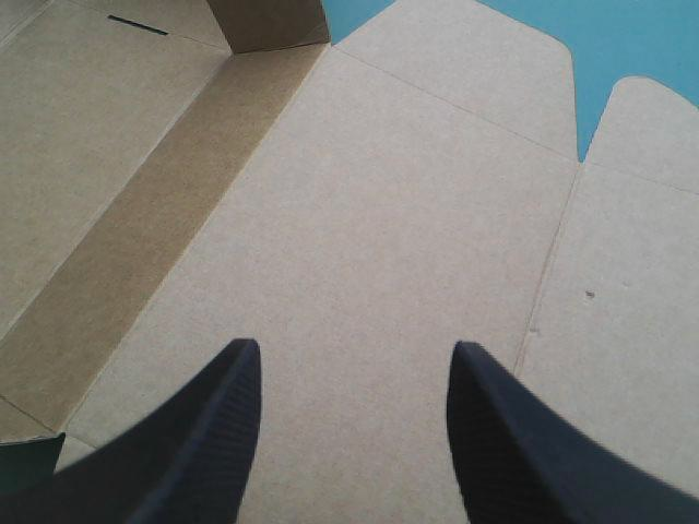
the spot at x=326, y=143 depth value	36.6 centimeters
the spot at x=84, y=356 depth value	28.0 centimeters
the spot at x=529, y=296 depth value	30.4 centimeters
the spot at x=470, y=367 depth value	10.4 centimeters
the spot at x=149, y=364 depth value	28.3 centimeters
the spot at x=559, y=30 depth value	41.7 centimeters
